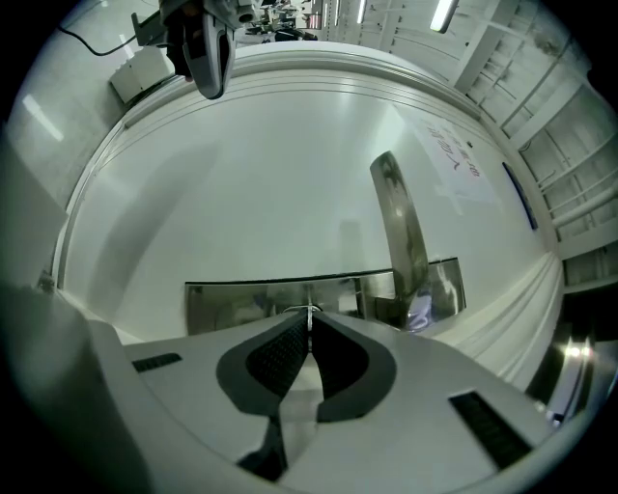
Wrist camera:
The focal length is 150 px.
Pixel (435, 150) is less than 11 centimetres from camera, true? no
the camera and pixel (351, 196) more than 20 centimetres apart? no
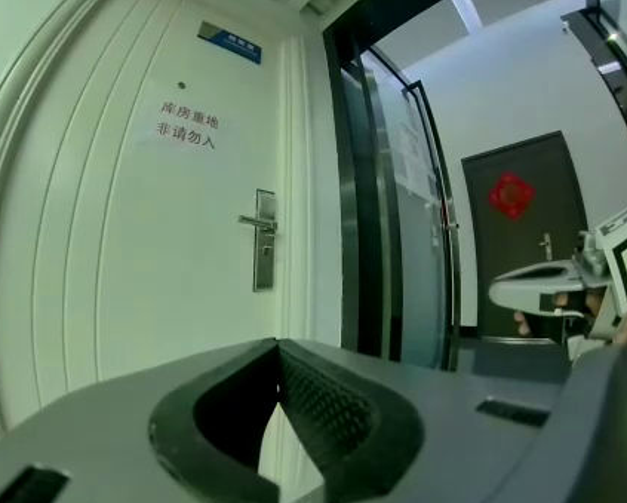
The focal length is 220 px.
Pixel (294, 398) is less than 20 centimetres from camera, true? yes
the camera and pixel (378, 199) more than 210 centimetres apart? no
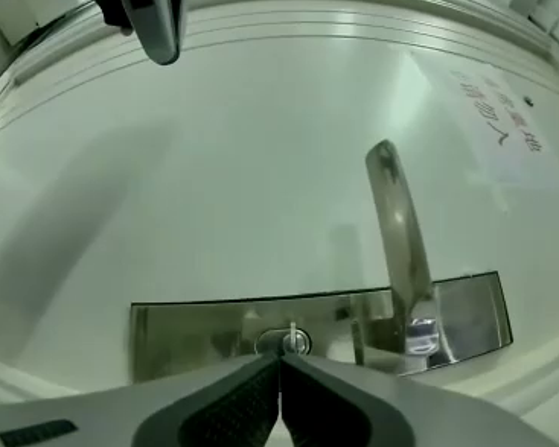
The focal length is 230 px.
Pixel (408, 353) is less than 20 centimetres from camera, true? yes
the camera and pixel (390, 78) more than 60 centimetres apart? no
